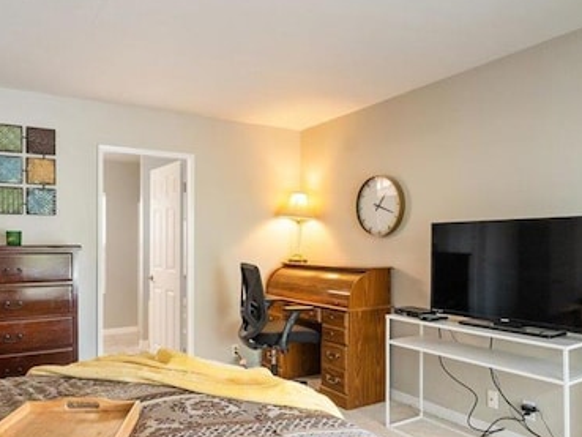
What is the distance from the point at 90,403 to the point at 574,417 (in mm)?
2703

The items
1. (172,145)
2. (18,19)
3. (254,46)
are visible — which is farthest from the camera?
(172,145)

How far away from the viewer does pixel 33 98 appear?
3649mm

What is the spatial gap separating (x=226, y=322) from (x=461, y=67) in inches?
117

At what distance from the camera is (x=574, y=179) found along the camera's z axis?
9.53 feet

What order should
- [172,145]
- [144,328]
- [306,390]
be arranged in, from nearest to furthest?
[306,390], [172,145], [144,328]

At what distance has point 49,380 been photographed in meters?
1.86

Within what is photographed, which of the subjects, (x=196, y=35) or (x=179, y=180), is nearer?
(x=196, y=35)

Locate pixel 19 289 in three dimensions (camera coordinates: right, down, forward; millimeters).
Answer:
(-1868, 488, 2987)

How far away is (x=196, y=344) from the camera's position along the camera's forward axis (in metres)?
4.28

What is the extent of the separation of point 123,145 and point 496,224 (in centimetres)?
302

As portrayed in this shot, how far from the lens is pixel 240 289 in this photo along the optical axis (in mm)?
4526

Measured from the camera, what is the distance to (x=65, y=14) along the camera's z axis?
243 cm

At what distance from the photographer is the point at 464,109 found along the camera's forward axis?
11.5 ft

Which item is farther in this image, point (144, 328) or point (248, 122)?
point (144, 328)

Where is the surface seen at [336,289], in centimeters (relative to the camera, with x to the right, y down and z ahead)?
(36, 59, 379)

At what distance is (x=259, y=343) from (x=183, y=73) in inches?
83.1

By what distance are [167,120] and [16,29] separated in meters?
1.75

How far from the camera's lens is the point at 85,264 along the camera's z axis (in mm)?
3781

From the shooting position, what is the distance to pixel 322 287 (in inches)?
156

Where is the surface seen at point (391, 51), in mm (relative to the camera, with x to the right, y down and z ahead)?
(634, -1070, 3092)

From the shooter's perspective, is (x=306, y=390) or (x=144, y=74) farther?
(x=144, y=74)

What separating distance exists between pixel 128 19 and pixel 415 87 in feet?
7.48
